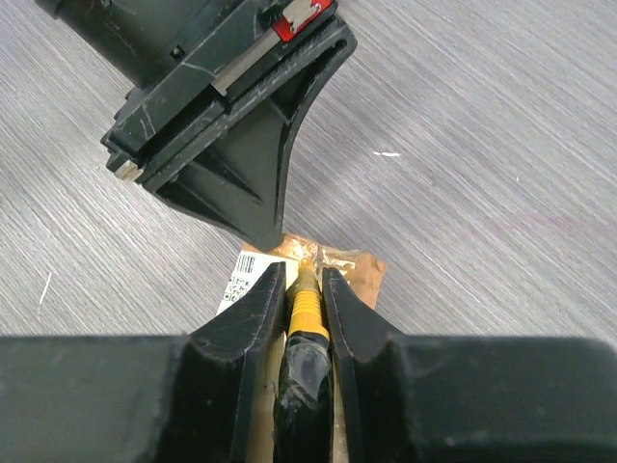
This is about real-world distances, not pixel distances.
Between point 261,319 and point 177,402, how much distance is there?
54 mm

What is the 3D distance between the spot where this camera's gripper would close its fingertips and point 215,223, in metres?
0.056

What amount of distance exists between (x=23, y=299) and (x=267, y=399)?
11.76 inches

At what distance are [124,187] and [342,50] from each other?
0.246 metres

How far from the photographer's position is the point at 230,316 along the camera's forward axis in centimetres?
9.2

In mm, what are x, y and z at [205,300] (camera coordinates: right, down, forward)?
(-80, 53, 288)

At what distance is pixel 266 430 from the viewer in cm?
7.6

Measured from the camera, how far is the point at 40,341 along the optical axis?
0.034 metres

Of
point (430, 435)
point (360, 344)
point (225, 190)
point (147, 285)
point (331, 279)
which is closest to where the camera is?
point (430, 435)

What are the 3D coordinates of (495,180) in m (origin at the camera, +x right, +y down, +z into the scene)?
(0.155, -0.042, 0.315)

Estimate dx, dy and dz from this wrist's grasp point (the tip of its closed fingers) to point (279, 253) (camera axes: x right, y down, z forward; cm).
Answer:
(-1.4, -0.6, 5.4)

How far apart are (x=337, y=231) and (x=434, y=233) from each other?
0.078 meters

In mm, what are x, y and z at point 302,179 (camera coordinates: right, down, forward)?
(-6, -42, 313)

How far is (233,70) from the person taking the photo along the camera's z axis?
12.4 centimetres

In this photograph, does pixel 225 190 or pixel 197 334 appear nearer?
pixel 197 334

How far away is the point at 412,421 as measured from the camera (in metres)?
0.031

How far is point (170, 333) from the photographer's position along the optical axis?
0.925 ft

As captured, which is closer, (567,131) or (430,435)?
(430,435)

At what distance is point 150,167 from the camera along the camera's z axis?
0.141m

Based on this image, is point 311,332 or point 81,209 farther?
point 81,209

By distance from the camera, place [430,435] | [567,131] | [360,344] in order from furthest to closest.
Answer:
[567,131], [360,344], [430,435]

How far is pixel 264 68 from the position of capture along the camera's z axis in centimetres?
12.8

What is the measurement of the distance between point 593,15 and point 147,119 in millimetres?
432

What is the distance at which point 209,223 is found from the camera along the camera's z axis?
17.7cm

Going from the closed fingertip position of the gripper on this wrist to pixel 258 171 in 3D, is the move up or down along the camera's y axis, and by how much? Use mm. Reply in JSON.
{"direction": "up", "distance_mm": 45}

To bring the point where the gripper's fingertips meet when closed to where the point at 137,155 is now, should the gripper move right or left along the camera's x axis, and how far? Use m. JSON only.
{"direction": "left", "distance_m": 0.059}

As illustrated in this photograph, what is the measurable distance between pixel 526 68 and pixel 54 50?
432 millimetres
